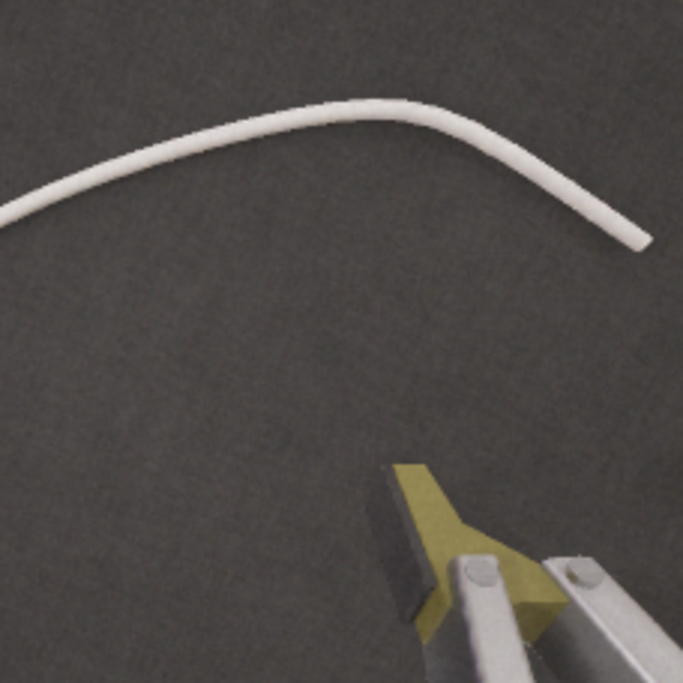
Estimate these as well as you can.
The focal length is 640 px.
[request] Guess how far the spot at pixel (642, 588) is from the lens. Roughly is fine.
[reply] That's 26 cm.
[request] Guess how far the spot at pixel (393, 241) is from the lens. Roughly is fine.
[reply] That's 23 cm.
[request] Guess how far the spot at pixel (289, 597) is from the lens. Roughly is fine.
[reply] That's 23 cm.
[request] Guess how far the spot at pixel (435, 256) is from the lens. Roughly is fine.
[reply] That's 24 cm.
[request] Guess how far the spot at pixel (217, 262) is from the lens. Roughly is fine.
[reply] That's 22 cm.
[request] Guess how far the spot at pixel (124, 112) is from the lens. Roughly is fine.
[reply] That's 21 cm.
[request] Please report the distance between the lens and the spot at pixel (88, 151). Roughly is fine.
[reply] About 21 cm.
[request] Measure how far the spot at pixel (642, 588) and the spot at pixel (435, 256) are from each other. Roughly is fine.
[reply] 14 cm or so.
